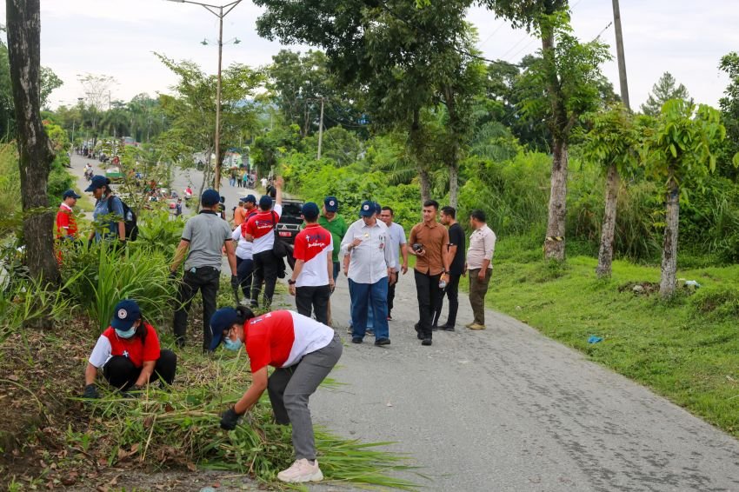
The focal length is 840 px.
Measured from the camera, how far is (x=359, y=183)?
3559 cm

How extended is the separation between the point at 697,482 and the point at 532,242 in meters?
17.3

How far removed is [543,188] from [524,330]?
39.9 feet

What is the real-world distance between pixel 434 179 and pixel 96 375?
26972 mm

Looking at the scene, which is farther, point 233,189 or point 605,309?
point 233,189

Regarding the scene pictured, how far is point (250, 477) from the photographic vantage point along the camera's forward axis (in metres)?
6.00

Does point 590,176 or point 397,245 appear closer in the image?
point 397,245

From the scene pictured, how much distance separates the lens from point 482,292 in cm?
1312

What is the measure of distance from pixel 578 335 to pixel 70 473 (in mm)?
8858

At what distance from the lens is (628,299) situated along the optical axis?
48.7 feet

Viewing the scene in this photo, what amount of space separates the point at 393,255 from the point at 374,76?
12740 mm

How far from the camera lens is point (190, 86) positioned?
39.3 meters

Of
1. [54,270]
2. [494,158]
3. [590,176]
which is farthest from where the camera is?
[494,158]

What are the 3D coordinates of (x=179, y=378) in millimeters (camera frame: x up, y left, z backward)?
(-1226, 1757, -7785)

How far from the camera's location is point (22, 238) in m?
9.12

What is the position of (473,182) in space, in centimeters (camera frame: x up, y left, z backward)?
(207, -341, -2761)

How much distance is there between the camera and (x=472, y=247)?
1316 cm

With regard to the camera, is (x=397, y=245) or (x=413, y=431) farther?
(x=397, y=245)

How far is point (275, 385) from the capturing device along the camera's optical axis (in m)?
6.37

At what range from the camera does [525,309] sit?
1612 centimetres

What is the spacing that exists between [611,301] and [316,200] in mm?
24302

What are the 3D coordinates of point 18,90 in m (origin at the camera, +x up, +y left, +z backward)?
(1.52, 3.44, -8.24)

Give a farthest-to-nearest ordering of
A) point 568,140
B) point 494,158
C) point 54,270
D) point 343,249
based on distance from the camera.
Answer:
point 494,158, point 568,140, point 343,249, point 54,270
